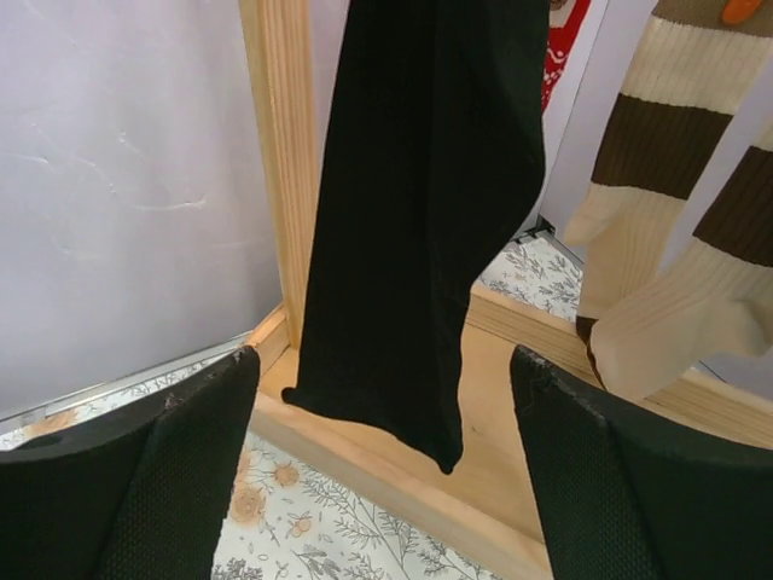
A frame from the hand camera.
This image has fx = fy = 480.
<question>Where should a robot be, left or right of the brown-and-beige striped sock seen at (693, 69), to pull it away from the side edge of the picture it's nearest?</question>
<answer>left</answer>
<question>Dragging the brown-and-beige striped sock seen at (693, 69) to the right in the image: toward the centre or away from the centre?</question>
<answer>away from the centre</answer>
